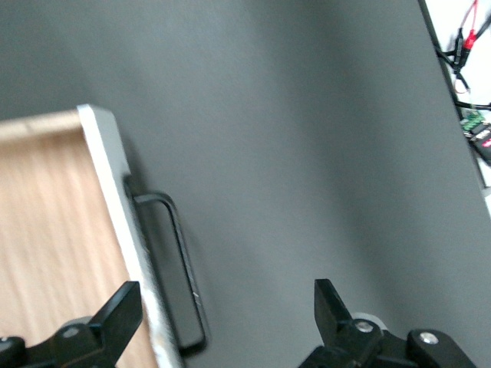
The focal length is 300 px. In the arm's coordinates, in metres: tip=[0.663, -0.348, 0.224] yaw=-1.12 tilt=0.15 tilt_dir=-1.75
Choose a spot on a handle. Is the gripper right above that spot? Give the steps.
Handle: pixel (142, 199)
Where the gripper would land: (218, 204)
Error right in the image ~ -0.066 m
Error up in the image ~ 0.038 m
Image right, in the arm's axes = (cos(yaw), sin(yaw)) = (cos(-1.12), sin(-1.12)) = (0.436, -0.900)
Image up, in the arm's axes = (-sin(yaw), cos(yaw)) = (0.900, 0.436)
Move = error right * image right + error up * image up = -0.066 * (0.436, -0.900) + 0.038 * (0.900, 0.436) = (0.005, 0.076) m
Goal = tip + move = (0.663, -0.348) + (0.005, 0.076) = (0.668, -0.272) m
Length of the move = sqrt(0.005**2 + 0.076**2) = 0.076 m
Lined up (within 0.02 m)? 0.076 >= 0.02, so no
